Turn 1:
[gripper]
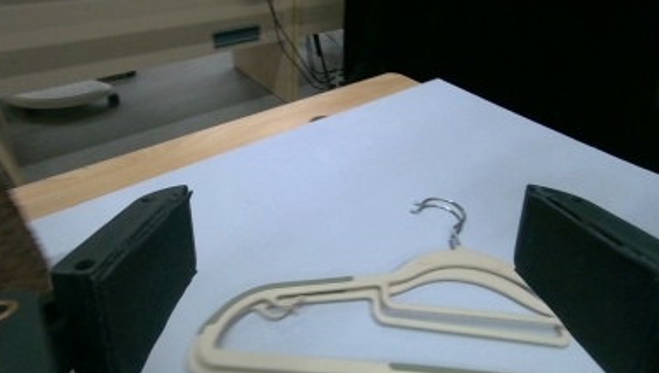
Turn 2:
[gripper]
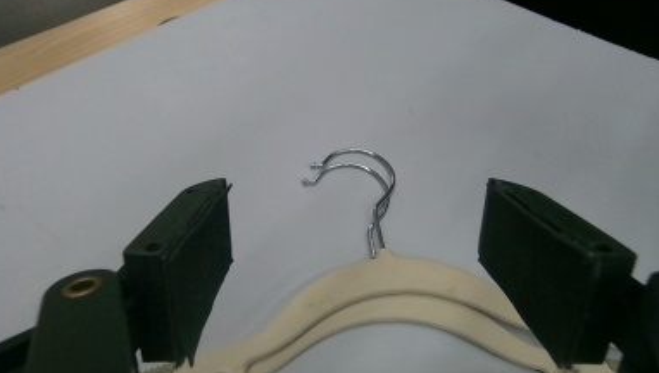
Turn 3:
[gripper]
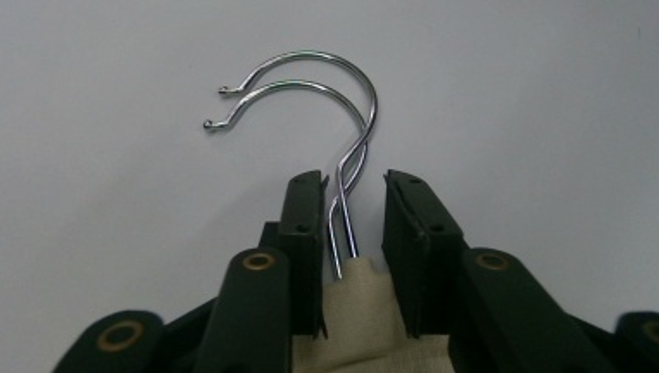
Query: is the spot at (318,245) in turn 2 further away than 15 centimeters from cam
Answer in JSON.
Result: {"answer": true}
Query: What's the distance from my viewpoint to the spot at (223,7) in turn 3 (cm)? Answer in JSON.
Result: {"answer_cm": 14.2}
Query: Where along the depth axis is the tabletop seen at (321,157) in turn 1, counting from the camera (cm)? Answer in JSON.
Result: {"answer_cm": 46.7}
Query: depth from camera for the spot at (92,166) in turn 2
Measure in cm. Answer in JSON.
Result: {"answer_cm": 22.6}
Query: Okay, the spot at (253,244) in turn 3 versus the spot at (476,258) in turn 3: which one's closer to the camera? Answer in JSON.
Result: {"answer": "spot at (476,258) in turn 3"}
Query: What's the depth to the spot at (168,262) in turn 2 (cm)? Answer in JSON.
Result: {"answer_cm": 6.5}
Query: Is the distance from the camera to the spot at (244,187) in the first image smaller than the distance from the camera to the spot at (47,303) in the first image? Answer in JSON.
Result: {"answer": false}
